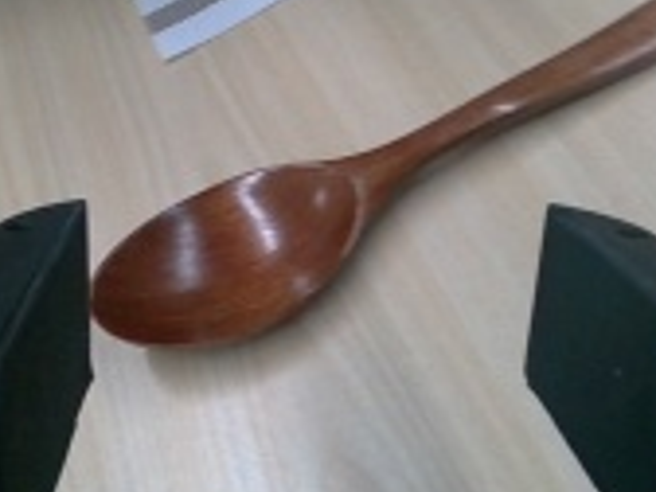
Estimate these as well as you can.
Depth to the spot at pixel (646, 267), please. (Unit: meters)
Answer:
0.090 m or so.
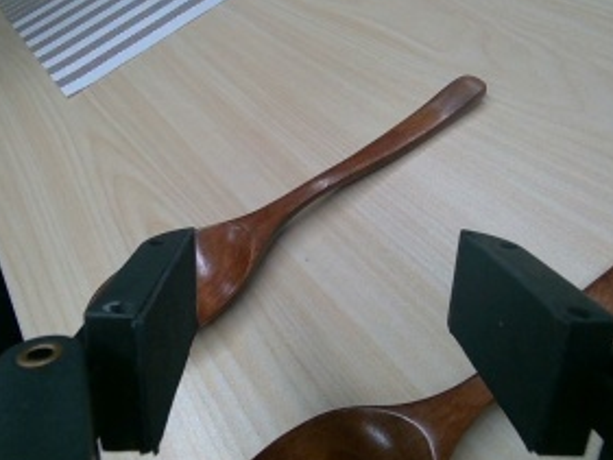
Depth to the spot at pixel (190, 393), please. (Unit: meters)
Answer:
0.161 m or so.
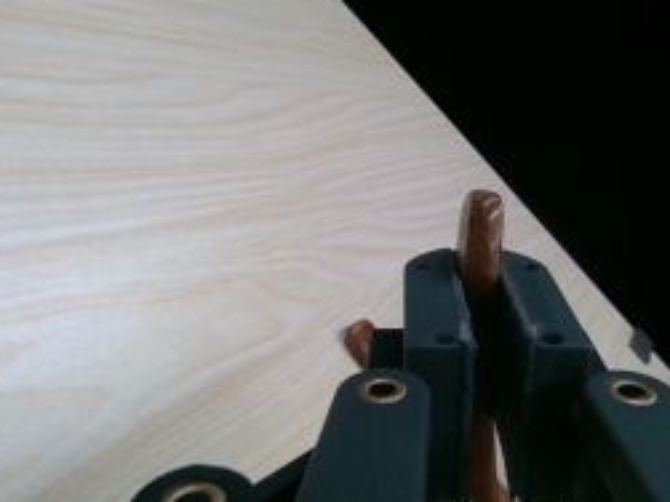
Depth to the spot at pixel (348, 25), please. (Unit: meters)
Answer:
0.530 m or so.
